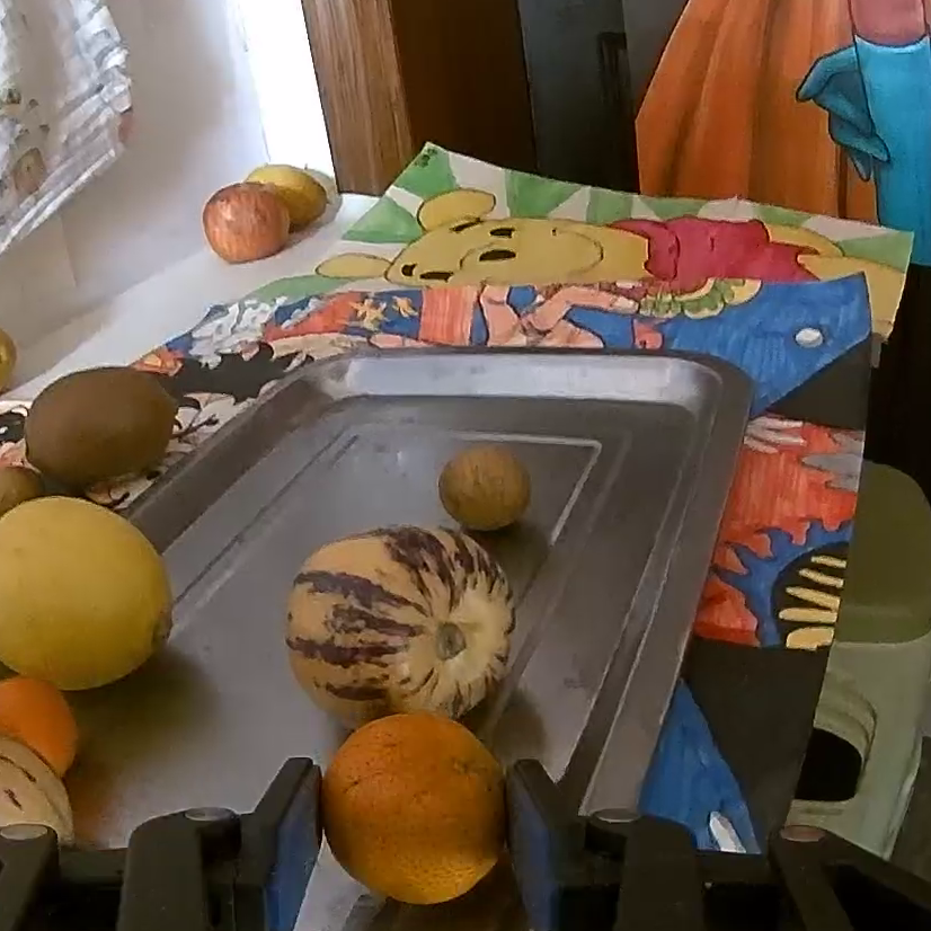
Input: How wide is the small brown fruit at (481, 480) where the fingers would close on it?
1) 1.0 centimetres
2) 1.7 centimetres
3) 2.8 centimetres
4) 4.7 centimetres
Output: 3
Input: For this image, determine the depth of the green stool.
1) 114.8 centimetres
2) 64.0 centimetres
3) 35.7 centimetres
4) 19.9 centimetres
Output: 2
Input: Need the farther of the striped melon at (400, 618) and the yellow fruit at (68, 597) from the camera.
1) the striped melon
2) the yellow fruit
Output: 2
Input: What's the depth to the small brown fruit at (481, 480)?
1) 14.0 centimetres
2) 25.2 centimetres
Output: 2
